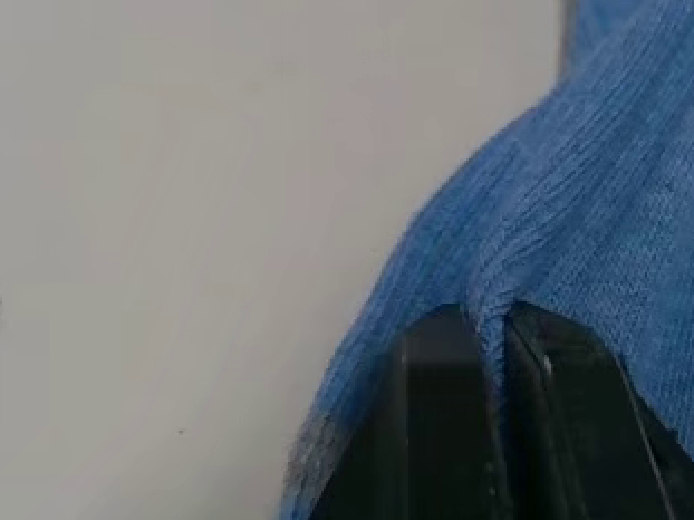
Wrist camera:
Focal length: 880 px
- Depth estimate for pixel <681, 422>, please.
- 10.3 cm
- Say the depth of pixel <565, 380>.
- 7.6 cm
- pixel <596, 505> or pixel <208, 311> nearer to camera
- Pixel <596, 505>
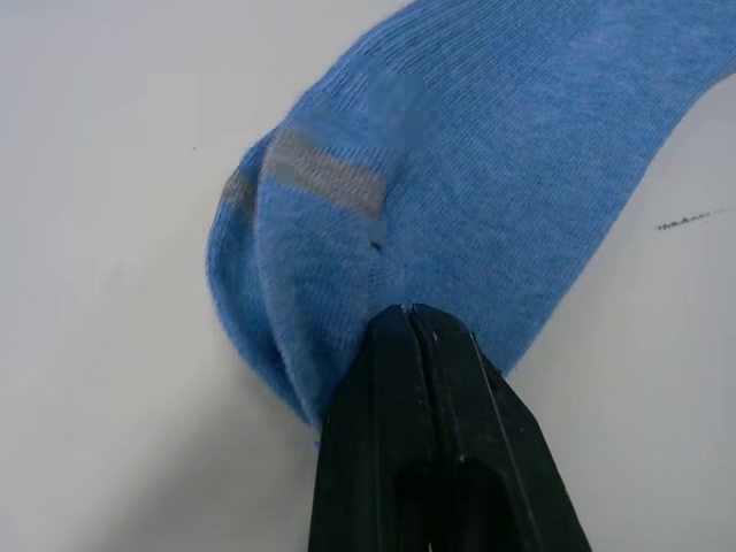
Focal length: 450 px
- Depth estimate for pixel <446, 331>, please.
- 7.7 cm
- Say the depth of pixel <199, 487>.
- 9.0 cm
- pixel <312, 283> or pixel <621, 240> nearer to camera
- Pixel <312, 283>
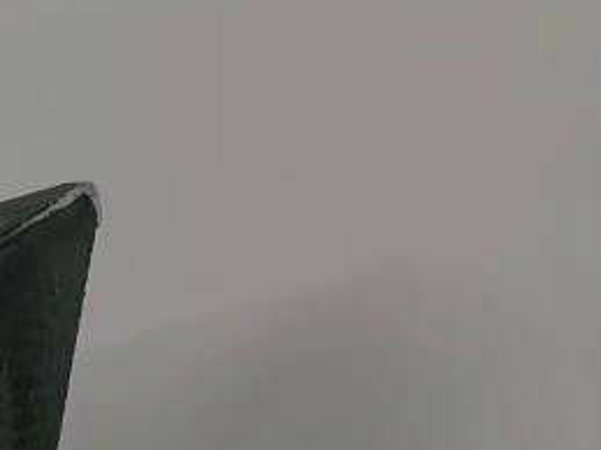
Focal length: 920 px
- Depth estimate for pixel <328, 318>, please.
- 12.9 cm
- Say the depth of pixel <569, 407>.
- 11.3 cm
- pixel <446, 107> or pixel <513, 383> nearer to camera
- Pixel <513, 383>
